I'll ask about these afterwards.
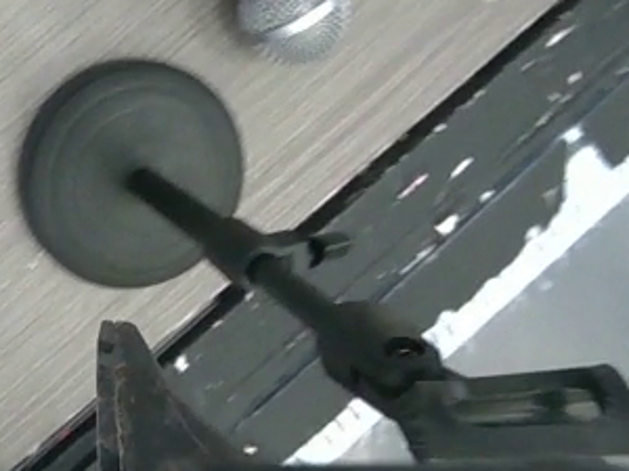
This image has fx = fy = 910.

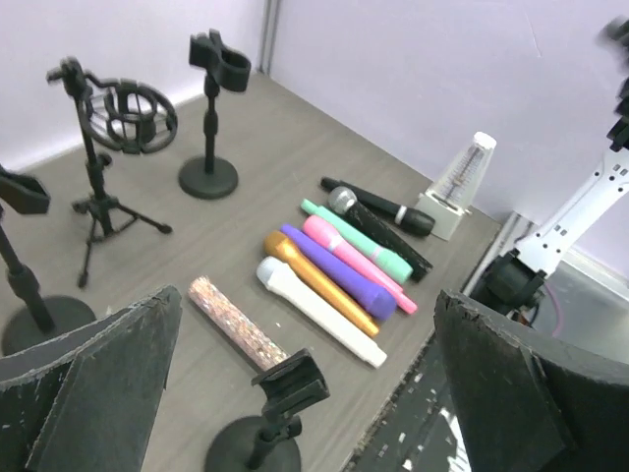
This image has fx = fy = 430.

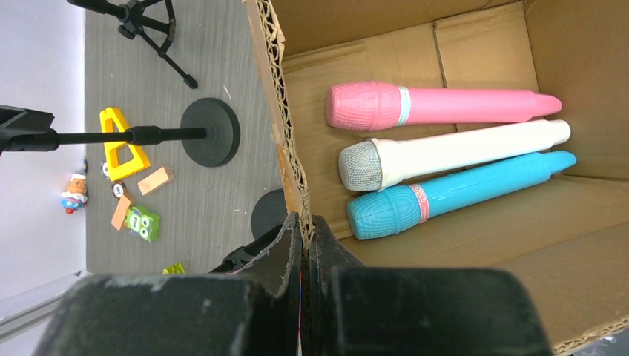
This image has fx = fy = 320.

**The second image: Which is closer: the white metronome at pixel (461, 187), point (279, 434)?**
point (279, 434)

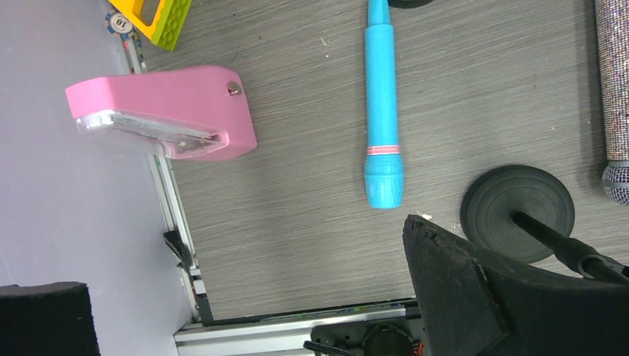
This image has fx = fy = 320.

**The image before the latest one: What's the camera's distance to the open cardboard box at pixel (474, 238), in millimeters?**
about 268 mm

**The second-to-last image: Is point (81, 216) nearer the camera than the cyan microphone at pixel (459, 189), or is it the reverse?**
the cyan microphone at pixel (459, 189)

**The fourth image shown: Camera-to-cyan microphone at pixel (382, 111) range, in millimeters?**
about 350 mm

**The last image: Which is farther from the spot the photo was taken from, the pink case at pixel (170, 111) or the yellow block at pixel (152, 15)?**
the yellow block

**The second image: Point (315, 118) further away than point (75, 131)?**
yep

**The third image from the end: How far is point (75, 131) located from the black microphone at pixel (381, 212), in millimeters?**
about 598 mm

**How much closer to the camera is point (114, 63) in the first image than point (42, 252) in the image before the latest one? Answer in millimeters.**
206 mm

